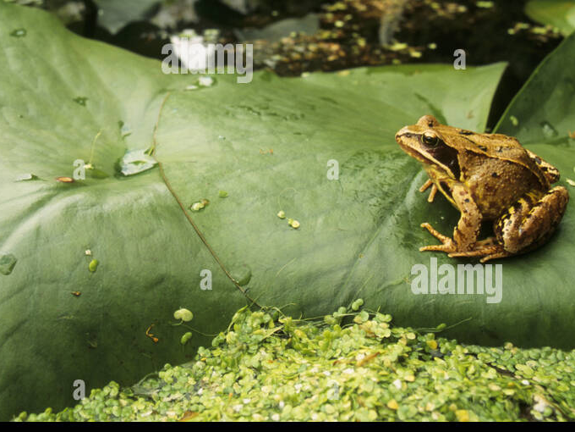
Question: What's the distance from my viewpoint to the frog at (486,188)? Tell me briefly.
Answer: It's about 30.4 cm away.

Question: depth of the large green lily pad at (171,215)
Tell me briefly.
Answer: Somewhere near 32.6 cm.

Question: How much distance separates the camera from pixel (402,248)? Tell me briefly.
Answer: Its depth is about 31.3 cm.

